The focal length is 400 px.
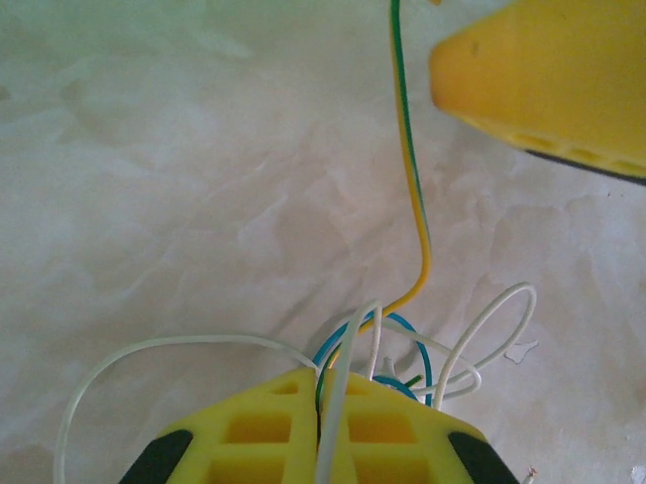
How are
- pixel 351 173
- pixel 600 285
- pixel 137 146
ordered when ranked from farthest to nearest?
pixel 600 285
pixel 351 173
pixel 137 146

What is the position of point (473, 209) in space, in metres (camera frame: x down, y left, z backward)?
(-0.014, -0.059, -0.149)

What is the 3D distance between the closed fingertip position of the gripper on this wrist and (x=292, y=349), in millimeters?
27

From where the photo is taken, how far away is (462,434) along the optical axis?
0.210 ft

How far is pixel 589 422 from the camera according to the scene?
0.149 m

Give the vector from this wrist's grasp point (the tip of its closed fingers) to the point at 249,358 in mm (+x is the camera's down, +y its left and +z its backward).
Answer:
(-2, 20, -21)

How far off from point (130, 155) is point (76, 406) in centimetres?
6.9

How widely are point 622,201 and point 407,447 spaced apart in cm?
17.6

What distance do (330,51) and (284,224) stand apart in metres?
0.066

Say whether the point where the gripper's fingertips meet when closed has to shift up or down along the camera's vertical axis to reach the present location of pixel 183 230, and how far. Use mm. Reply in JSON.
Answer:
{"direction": "up", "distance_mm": 39}

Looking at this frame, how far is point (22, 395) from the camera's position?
0.096 metres

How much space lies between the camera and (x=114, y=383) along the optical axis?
0.103m

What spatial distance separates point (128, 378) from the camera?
0.104 m

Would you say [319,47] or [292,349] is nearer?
[292,349]

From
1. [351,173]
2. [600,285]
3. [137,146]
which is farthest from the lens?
[600,285]

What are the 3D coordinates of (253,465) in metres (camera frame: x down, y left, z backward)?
(0.034, 0.010, -0.060)

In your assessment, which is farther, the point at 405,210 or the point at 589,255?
the point at 589,255

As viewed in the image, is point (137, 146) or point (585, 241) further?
point (585, 241)

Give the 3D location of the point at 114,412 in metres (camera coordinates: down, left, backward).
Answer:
(0.043, 0.052, -0.102)

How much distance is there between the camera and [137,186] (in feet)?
0.371

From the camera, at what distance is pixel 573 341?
153 mm

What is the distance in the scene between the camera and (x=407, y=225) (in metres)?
0.139

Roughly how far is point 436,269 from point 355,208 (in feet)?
0.119

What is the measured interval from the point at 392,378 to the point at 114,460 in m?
0.081

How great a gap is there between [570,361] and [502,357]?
0.033 metres

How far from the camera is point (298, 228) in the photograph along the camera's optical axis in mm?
126

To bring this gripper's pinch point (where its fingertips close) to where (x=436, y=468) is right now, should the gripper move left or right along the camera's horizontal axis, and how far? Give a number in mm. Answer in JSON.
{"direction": "right", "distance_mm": 16}
